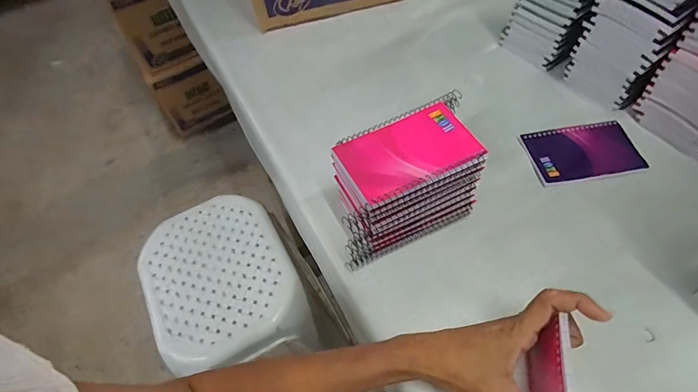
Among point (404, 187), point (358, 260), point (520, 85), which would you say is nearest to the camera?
point (404, 187)

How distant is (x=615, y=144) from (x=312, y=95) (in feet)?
1.369

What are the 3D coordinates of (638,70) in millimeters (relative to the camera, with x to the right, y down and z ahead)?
(360, -156, 478)

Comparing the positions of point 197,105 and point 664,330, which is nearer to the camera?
point 664,330

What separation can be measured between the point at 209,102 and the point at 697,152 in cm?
160.9

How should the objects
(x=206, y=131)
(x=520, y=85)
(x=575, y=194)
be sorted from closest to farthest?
(x=575, y=194)
(x=520, y=85)
(x=206, y=131)

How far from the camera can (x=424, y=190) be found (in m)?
0.364

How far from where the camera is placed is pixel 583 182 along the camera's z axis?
46.3 centimetres

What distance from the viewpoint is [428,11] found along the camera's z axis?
0.727m

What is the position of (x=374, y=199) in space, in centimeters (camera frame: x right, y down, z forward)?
(2.3, 0.3, 34.4)

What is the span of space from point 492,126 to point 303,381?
39.8 centimetres

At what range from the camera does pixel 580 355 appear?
1.168 ft

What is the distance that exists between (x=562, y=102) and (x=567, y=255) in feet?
0.877

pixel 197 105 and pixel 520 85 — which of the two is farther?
pixel 197 105

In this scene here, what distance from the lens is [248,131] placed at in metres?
0.521

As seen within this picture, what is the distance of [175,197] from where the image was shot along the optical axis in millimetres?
1451

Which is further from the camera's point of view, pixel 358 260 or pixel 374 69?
pixel 374 69

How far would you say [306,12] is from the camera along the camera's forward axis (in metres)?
0.701

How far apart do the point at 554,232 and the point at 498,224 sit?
0.059 m

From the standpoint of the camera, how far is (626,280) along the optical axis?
0.392 meters

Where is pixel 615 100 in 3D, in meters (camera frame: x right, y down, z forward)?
(0.367, -0.132, 0.531)

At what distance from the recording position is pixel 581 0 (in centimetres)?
51.4
